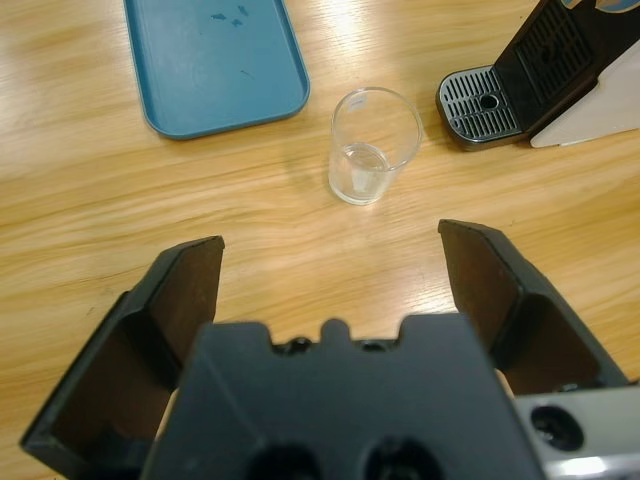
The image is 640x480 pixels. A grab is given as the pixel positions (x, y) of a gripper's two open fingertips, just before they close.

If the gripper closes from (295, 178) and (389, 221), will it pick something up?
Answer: No

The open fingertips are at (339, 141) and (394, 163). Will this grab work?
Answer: No

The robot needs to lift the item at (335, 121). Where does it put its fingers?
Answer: [[321, 128], [417, 167]]

